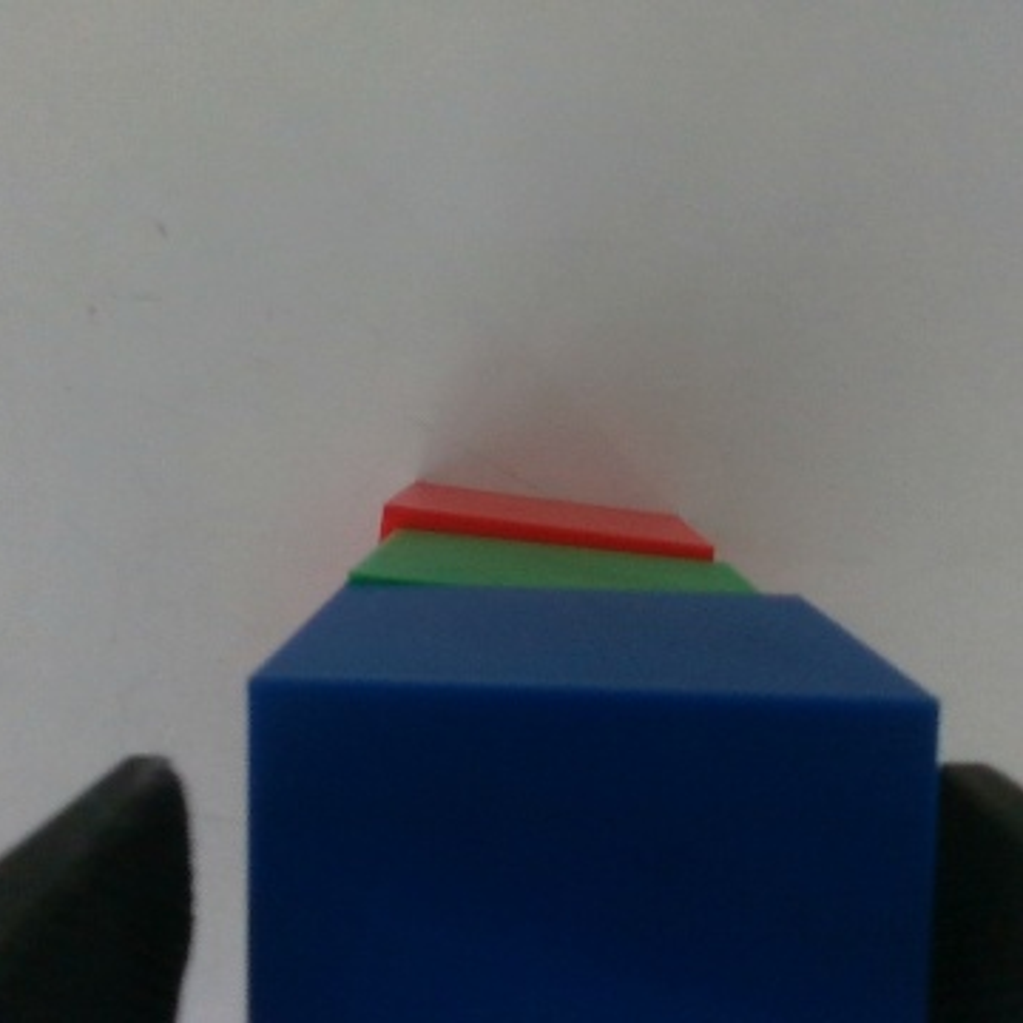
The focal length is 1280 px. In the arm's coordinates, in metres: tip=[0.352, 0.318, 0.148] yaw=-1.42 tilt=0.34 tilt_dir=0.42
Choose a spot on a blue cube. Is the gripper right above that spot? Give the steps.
Blue cube: at (586, 825)
Where the gripper would land: (552, 851)
Gap right in the picture: about 0.003 m
Gap up in the picture: about 0.008 m
Picture right, in the arm's axes = (cos(yaw), sin(yaw)) = (cos(-1.42), sin(-1.42)) = (0.150, -0.989)
Picture up, in the arm's axes = (-sin(yaw), cos(yaw)) = (0.989, 0.150)
Move = gap right * picture right + gap up * picture up = 0.003 * (0.150, -0.989) + 0.008 * (0.989, 0.150) = (0.008, -0.002) m
New position = tip + move = (0.352, 0.318) + (0.008, -0.002) = (0.360, 0.316) m
Length of the move = sqrt(0.008^2 + (-0.002)^2) = 0.008 m
Lined up (within 0.02 m)? 0.008 < 0.02, so yes
